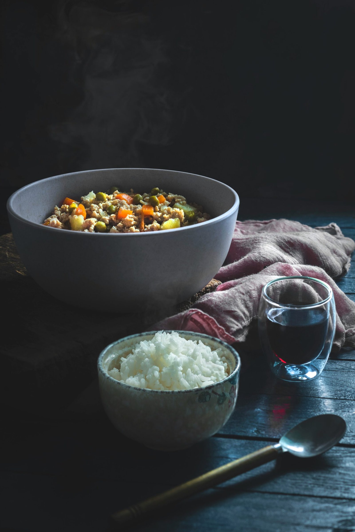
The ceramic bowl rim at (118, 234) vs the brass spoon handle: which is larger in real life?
ceramic bowl rim

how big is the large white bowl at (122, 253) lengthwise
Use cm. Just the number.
20.2

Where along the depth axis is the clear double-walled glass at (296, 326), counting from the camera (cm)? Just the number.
70.2

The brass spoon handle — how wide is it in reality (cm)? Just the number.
1.0

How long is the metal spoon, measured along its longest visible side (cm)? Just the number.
19.3

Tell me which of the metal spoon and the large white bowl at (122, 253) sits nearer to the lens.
metal spoon

